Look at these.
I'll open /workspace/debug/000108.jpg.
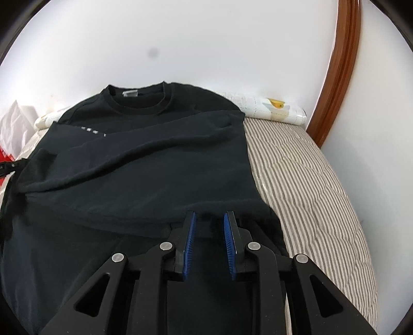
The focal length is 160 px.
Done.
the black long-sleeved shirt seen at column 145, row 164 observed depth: 19.5 centimetres.
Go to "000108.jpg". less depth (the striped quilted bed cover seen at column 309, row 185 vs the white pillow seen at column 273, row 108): The striped quilted bed cover.
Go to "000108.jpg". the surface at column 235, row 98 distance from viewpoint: 33.6 centimetres.
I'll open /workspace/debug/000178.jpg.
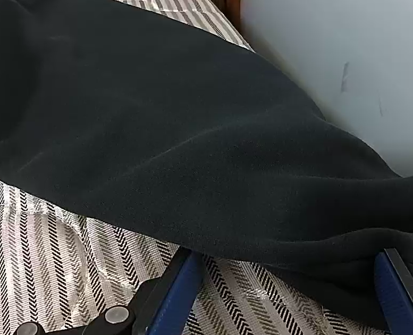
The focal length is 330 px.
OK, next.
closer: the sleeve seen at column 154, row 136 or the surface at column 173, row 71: The sleeve seen at column 154, row 136.
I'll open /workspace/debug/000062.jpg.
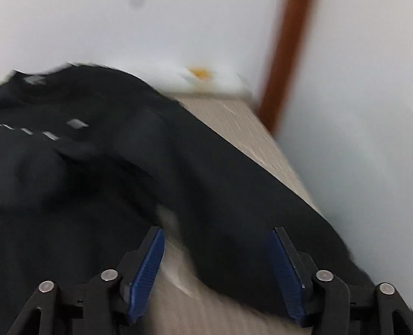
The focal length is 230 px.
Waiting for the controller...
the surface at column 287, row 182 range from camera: 28.9 centimetres.
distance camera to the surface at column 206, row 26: 40.5 centimetres.
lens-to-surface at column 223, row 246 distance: 19.1 centimetres.
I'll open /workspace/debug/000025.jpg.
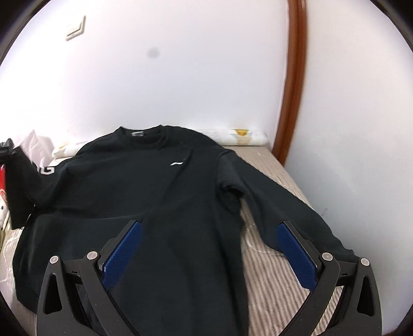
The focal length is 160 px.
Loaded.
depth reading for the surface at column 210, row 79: 44.7 centimetres.
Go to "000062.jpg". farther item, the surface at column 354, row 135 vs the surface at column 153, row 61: The surface at column 153, row 61.
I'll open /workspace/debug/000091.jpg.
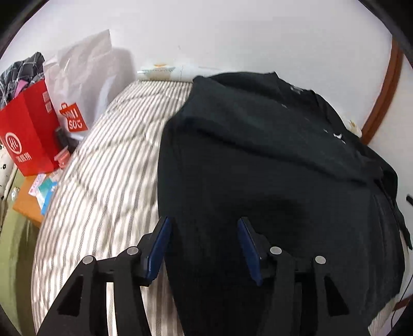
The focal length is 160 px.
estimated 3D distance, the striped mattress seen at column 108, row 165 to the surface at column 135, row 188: 4.9 centimetres.
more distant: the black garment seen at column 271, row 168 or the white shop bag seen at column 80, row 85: The white shop bag.
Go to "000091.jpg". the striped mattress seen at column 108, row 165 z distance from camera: 15.6 centimetres.
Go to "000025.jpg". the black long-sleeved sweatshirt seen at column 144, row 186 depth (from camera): 34.0 centimetres.
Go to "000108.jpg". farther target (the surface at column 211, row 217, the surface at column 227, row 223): The surface at column 211, row 217.
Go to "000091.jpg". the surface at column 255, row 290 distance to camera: 9.6 centimetres.
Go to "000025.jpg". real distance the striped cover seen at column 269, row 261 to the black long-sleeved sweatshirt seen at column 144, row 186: 29.4 centimetres.
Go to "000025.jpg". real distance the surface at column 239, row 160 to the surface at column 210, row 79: 27.7 centimetres.
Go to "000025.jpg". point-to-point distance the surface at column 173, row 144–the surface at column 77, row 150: 38.2 centimetres.
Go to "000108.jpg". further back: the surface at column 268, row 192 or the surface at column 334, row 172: The surface at column 334, row 172.
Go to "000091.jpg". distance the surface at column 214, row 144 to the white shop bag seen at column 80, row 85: 34.8 centimetres.
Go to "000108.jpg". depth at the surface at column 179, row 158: 20.8 centimetres.
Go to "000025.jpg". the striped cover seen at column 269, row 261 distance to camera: 22.0 centimetres.
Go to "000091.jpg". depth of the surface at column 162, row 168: 15.1 centimetres.
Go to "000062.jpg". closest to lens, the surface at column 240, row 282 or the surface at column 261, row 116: The surface at column 240, row 282.
